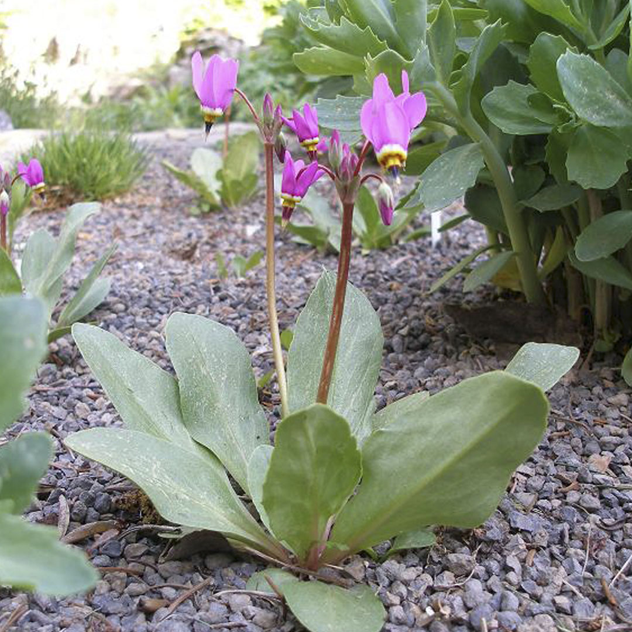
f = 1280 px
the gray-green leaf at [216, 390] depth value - 22.8in
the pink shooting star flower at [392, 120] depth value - 18.9in
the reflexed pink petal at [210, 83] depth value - 21.4in
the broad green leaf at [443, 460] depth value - 19.4in
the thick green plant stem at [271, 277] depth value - 22.5in
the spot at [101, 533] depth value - 21.9in
